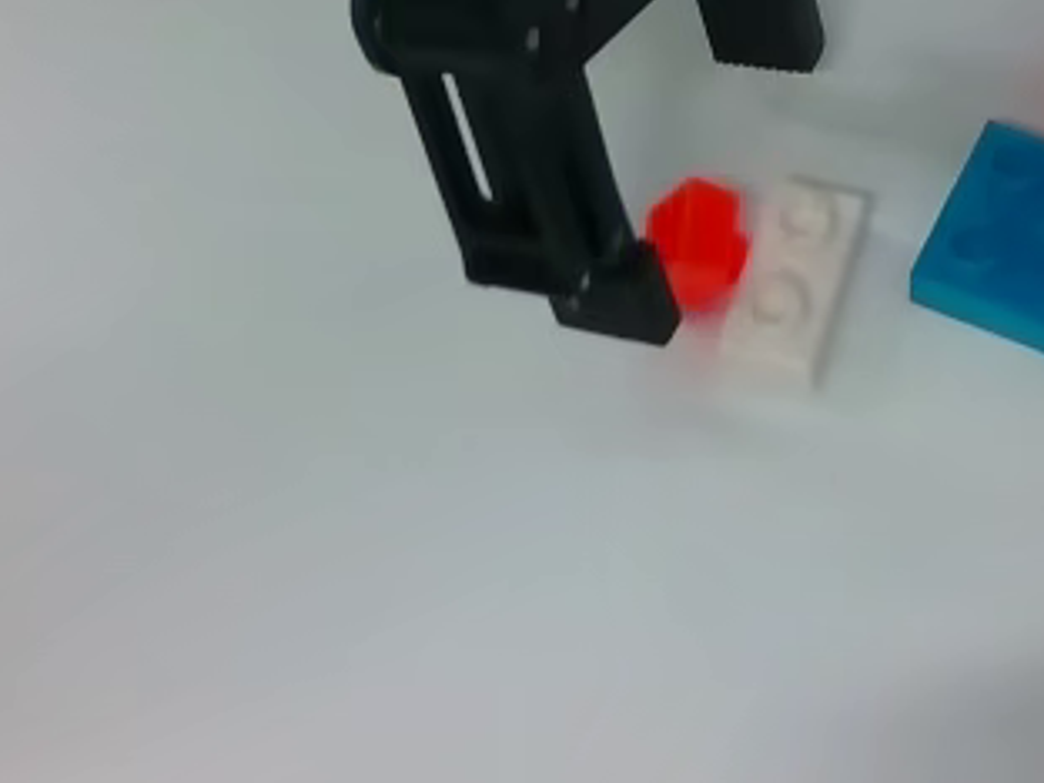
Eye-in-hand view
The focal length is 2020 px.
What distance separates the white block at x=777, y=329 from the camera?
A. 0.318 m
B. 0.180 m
A. 0.318 m
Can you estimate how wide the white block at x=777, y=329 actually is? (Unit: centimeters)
1.6 cm
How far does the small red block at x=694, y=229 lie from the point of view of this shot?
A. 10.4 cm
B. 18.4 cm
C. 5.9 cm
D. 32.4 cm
D. 32.4 cm
